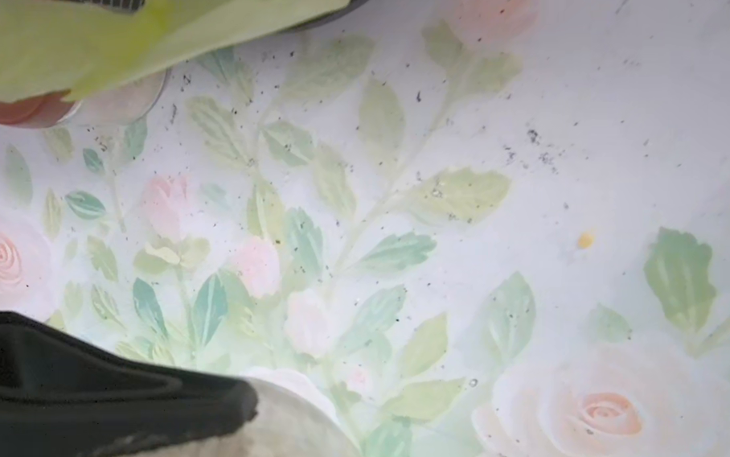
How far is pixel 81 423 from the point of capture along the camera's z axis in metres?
0.08

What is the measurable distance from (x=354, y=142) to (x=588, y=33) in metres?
0.12

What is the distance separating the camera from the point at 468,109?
0.34 metres

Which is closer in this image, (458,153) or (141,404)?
(141,404)

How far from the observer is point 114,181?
0.38 m

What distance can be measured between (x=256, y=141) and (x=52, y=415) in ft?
0.95

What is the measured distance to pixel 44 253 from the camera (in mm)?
393

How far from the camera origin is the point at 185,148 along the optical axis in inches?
14.34

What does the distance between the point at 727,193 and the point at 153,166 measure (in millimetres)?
323

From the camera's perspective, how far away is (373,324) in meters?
0.36

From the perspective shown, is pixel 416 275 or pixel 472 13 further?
pixel 416 275

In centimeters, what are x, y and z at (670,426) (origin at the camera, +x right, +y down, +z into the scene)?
(16.5, 10.7, 35.0)

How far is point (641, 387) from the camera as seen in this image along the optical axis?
349mm

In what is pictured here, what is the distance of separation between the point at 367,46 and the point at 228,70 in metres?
0.09

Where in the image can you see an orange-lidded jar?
(18,111)

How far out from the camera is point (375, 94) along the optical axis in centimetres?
34.3

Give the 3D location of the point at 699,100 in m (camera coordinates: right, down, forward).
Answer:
(0.151, -0.052, 0.325)

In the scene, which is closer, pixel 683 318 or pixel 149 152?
pixel 683 318
